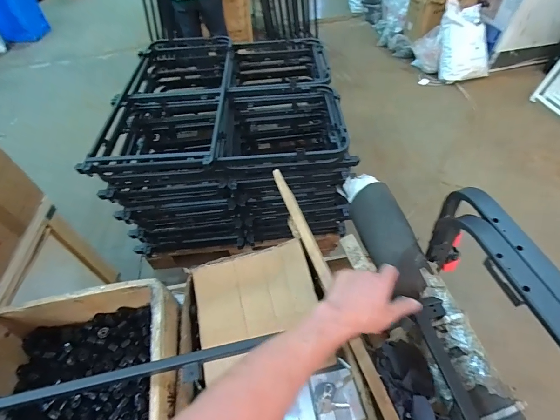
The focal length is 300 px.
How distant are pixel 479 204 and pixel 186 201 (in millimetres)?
1160

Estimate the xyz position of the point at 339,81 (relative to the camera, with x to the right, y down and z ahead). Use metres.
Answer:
(0.481, -1.046, 2.452)

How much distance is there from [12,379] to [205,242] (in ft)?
3.269

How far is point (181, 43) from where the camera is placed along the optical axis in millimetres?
1857

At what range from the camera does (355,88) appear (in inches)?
90.60

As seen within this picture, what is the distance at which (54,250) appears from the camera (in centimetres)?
111.8

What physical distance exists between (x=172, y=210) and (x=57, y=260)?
1.527ft

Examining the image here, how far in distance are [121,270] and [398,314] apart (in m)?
1.491

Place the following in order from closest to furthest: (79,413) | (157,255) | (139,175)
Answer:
1. (79,413)
2. (139,175)
3. (157,255)

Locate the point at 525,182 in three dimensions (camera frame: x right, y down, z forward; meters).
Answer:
(1.538, -0.171, 1.899)

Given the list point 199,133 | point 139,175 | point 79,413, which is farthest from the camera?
point 199,133

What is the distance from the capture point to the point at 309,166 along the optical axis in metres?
1.151

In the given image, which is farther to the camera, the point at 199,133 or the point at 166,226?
the point at 199,133

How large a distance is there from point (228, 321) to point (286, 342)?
0.900 feet

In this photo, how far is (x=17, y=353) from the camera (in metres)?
0.637

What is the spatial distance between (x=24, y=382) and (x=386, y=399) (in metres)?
0.723

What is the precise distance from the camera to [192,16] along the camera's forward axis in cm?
204.5

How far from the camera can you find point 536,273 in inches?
15.85

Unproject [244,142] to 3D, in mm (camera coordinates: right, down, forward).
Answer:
(-196, -368, 1634)

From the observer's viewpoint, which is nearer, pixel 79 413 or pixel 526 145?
pixel 79 413

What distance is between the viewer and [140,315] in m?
0.707

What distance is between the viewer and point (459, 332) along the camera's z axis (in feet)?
1.752

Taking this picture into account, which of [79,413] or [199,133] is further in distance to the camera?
[199,133]
